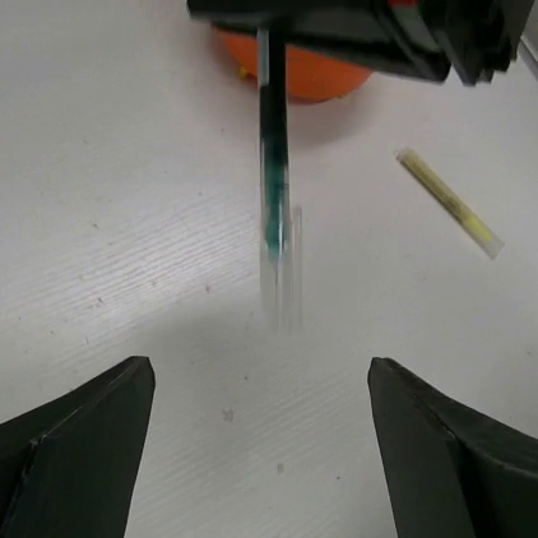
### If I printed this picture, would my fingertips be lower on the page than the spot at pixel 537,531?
No.

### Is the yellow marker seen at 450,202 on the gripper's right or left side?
I'm going with right.

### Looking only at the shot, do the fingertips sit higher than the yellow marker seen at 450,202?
No.

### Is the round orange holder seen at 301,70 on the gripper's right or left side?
I'm going with right.

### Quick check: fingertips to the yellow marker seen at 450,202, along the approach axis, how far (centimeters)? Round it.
26 cm or so.

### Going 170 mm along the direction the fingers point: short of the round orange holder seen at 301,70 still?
Yes.

